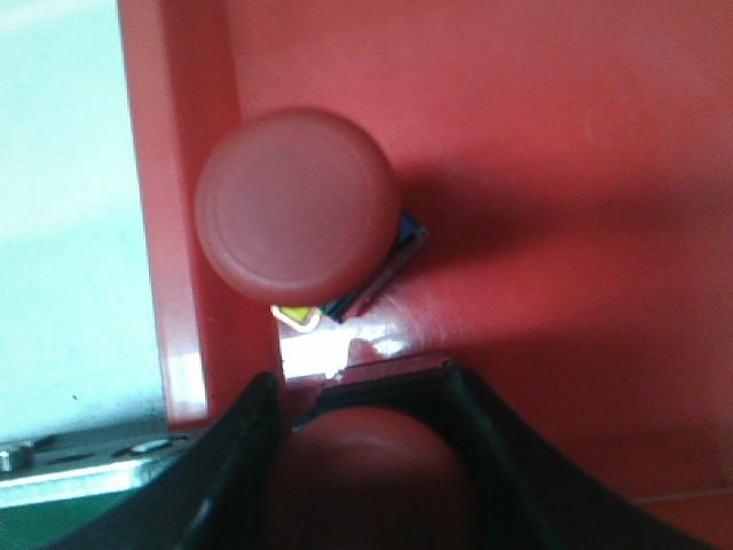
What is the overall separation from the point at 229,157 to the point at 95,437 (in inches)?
5.07

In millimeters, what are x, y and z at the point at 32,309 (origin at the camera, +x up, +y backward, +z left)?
(-17, -200, 116)

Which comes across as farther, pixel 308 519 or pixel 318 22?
pixel 318 22

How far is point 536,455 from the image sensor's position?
0.08m

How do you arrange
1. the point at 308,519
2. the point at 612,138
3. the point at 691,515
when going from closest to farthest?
the point at 308,519 → the point at 691,515 → the point at 612,138

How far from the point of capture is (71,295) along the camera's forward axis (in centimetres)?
19.8

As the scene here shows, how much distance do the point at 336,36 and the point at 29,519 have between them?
0.16 meters

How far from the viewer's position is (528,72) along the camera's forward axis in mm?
179

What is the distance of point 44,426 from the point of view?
7.63 inches

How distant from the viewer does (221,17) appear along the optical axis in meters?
0.19

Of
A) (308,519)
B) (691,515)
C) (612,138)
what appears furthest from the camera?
(612,138)

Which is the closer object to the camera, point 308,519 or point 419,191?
point 308,519

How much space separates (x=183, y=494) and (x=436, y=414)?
0.168 feet

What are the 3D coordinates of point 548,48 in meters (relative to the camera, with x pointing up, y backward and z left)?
(0.067, -0.179, -0.058)

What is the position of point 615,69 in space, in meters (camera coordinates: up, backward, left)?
(0.059, -0.176, -0.078)

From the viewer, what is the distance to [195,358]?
0.15 metres

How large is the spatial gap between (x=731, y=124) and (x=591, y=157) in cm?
4.1

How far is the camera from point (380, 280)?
0.16 metres

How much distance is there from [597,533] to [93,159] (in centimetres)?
19.8

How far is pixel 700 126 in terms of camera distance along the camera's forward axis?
0.560 ft

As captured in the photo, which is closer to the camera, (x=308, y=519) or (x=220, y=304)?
(x=308, y=519)

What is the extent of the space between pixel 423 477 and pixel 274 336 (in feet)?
0.34

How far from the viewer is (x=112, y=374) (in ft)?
0.63
